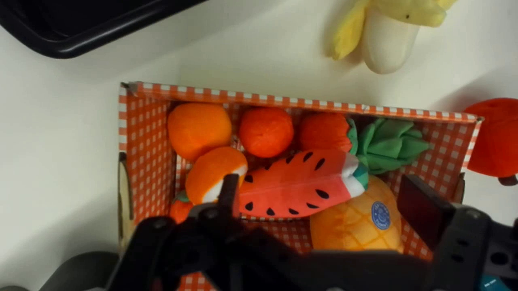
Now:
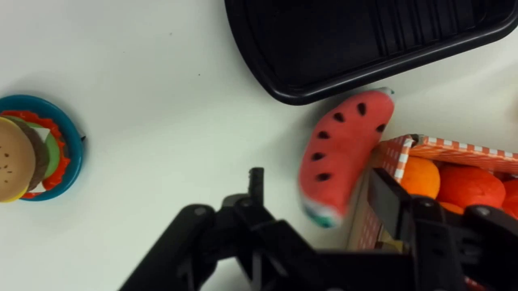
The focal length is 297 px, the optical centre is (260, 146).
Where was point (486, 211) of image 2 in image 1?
on the gripper
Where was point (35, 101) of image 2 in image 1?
out of view
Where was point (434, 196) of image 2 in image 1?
[221, 140]
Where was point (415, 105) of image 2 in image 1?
[214, 48]
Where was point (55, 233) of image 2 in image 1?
out of view
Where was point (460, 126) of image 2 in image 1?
[266, 67]
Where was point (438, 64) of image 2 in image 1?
[230, 2]
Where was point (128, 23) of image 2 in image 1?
out of view
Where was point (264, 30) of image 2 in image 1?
out of view
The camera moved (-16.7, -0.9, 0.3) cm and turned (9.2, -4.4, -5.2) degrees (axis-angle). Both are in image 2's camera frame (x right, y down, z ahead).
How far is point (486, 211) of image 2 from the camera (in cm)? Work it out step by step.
Same point in image 1: it moves with the camera, so can't triangulate
Estimated depth ≈ 11.3 cm
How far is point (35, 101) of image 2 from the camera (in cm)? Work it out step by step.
Same point in image 1: out of view, so can't triangulate
Estimated depth ≈ 26.5 cm
